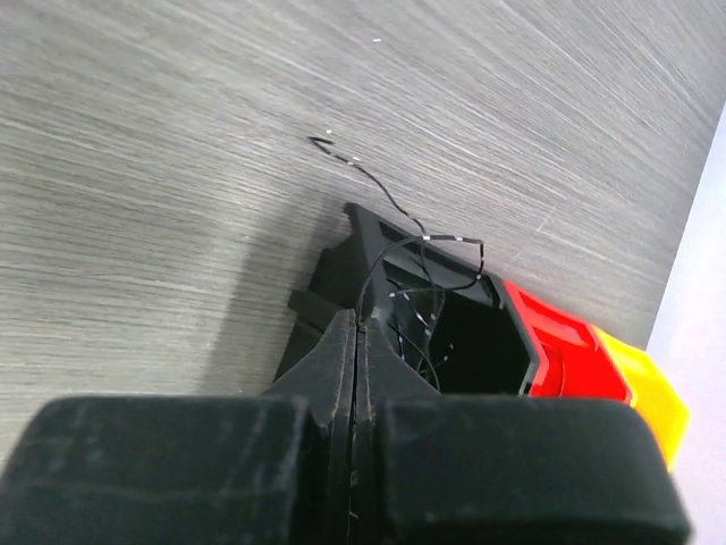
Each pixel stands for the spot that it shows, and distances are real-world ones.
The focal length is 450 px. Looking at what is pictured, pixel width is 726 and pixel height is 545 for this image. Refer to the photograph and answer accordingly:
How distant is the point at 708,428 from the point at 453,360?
382 mm

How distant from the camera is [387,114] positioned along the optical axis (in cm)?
25.2

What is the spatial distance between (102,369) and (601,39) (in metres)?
0.40

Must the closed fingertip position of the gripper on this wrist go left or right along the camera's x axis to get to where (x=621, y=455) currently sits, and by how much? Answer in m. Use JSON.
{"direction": "right", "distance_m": 0.021}

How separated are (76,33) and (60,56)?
11 millimetres

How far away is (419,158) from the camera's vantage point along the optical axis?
0.27 m

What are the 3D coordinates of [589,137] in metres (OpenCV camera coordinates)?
(0.182, -0.108, 0.356)

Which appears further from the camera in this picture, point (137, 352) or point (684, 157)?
point (684, 157)

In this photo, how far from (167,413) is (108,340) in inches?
7.60

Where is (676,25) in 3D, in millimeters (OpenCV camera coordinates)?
(278, -220, 393)

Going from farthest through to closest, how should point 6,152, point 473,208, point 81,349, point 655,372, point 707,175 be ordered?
point 707,175, point 655,372, point 473,208, point 81,349, point 6,152

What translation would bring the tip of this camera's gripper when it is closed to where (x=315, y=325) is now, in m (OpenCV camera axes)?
(-0.021, 0.008, 0.065)

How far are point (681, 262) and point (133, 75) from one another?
1.784ft

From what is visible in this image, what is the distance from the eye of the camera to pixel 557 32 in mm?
314

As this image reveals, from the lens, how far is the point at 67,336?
18.9 centimetres

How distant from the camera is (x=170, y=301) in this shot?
0.21 metres

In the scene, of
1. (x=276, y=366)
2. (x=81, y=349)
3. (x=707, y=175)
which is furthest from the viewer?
(x=707, y=175)

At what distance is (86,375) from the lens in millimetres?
196

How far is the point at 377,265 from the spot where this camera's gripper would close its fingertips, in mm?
50

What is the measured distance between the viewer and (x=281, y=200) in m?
0.23

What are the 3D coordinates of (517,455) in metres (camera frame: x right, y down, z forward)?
(0.011, 0.013, 0.032)

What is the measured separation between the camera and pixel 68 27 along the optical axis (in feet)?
0.56

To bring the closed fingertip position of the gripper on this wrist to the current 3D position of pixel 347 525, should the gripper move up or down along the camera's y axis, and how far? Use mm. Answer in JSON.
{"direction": "down", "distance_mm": 28}

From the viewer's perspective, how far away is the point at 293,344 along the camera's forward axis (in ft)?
0.79

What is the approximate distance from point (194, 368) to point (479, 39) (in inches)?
10.07

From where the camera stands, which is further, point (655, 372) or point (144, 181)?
point (655, 372)

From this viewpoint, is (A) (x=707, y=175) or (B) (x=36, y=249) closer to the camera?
(B) (x=36, y=249)
